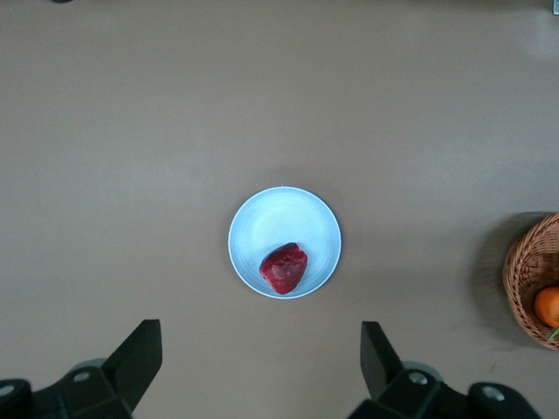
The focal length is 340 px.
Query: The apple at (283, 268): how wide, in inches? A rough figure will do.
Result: approx. 3 in
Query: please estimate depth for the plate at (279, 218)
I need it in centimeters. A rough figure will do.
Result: approx. 62 cm
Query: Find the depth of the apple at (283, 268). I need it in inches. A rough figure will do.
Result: approx. 21 in
